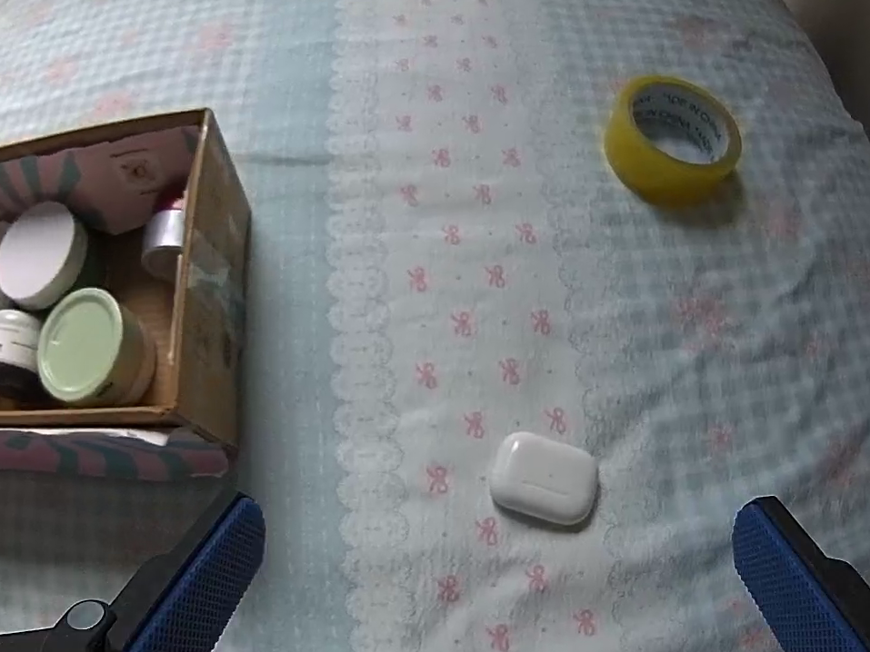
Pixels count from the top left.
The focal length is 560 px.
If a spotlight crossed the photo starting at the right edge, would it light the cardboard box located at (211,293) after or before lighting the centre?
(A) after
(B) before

(A)

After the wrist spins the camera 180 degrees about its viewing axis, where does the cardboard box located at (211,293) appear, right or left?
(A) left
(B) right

(B)

